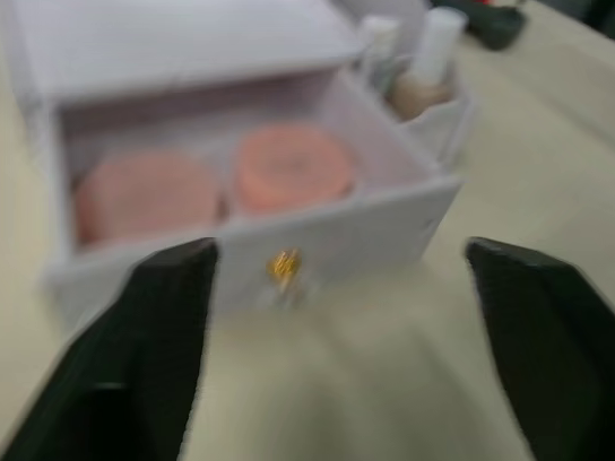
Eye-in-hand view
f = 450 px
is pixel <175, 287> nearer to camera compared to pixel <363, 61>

Yes.

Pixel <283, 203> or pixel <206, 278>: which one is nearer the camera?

pixel <206, 278>

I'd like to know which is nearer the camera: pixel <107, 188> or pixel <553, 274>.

pixel <553, 274>

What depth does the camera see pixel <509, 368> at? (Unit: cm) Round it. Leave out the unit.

8

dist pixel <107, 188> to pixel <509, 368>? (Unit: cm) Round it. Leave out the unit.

16

